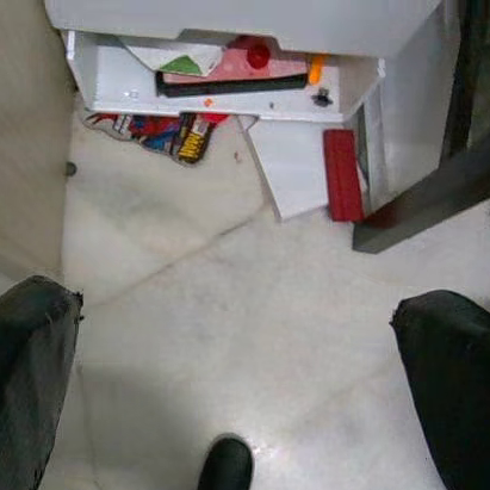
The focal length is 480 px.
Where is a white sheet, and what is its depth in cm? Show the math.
Pixel: (292, 166)
Opposite edges: (284, 121), (290, 217)
Span in pixels = sqrt((290 - 284)^2 + (217 - 121)^2) = 96 px
Physical span ≈ 14.0 cm
Distance from the camera = focal length * physical span / span in pixels = 480 * 14.0 / 96 = 70.0 cm
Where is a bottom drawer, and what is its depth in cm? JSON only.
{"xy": [174, 105], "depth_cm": 65.9}
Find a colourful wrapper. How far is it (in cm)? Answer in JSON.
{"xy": [168, 132], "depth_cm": 69.6}
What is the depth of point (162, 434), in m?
0.659
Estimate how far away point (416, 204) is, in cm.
55.1
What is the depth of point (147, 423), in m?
0.659
